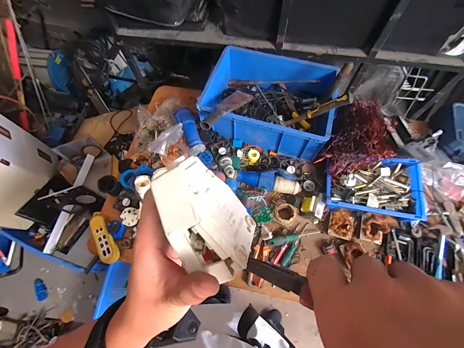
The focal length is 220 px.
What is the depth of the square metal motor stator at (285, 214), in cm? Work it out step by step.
Edge pixels: (274, 207), (295, 219)
Physical span ≈ 8.5 cm
Span in the image = √((295 - 274)² + (219 - 207)²) = 24 px
Distance = focal length × physical span / span in the image = 220 × 8.5 / 24 = 77.9 cm
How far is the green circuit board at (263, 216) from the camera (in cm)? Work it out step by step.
Edge pixels: (253, 215), (272, 215)
Physical span ≈ 7.0 cm
Span in the image = 272 - 253 = 19 px
Distance = focal length × physical span / span in the image = 220 × 7.0 / 19 = 81.1 cm
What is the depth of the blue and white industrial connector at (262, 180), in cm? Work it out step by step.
Edge pixels: (232, 178), (301, 187)
Physical span ≈ 26.0 cm
Span in the image = √((301 - 232)² + (187 - 178)²) = 70 px
Distance = focal length × physical span / span in the image = 220 × 26.0 / 70 = 81.7 cm
